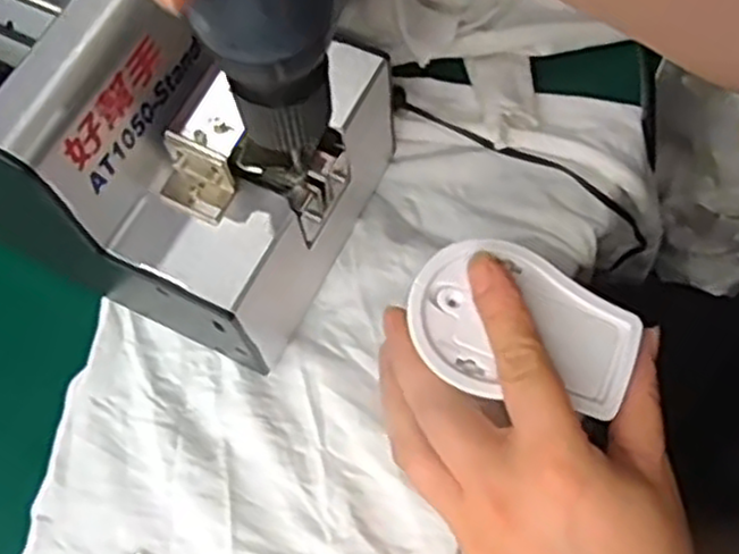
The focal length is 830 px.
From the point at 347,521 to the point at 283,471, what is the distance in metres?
0.034

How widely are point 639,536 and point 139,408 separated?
0.706 feet

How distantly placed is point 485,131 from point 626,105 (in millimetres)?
74

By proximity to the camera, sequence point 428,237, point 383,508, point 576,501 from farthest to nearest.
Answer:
point 428,237 → point 383,508 → point 576,501

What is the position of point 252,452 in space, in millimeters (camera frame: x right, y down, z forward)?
(-50, 75, 355)

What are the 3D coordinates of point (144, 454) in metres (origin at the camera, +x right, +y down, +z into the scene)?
(-0.096, 0.076, 0.358)

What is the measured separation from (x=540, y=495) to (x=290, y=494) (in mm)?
114

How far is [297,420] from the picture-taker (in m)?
0.361

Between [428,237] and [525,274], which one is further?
[428,237]

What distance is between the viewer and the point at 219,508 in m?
0.343

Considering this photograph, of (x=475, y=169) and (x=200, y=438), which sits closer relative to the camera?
(x=200, y=438)

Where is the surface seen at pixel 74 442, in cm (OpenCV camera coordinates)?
(-12.7, 7.1, 36.0)

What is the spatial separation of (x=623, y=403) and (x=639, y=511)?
0.160ft

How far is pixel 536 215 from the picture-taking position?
386 mm

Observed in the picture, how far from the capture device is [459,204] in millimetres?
391

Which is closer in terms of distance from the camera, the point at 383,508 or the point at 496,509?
the point at 496,509

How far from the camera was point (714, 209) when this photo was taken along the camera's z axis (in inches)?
38.15

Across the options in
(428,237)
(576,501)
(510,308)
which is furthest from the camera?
(428,237)

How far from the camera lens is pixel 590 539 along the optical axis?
0.275m

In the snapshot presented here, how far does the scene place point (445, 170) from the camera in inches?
15.75

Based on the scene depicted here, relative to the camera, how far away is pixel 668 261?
106.5 centimetres

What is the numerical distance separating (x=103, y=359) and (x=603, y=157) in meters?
0.249

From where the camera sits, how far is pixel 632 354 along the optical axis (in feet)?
1.045
